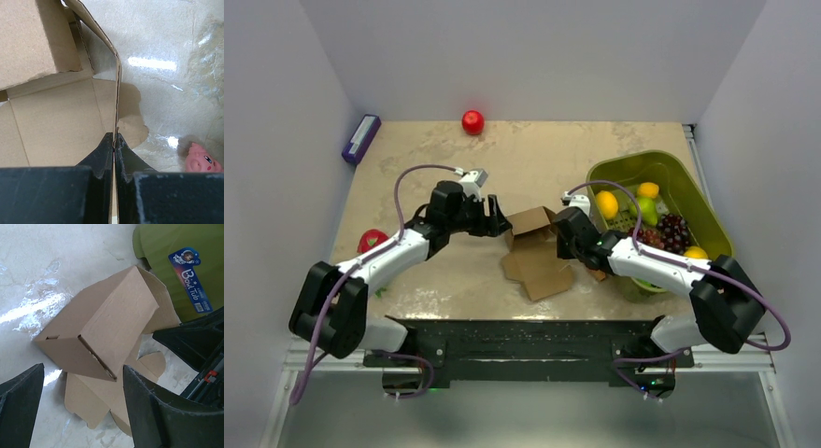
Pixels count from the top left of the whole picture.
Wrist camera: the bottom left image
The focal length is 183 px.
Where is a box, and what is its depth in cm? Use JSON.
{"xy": [103, 324], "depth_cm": 16.5}
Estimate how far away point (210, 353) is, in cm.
22.2
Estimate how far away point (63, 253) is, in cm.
26.6
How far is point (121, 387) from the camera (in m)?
0.30
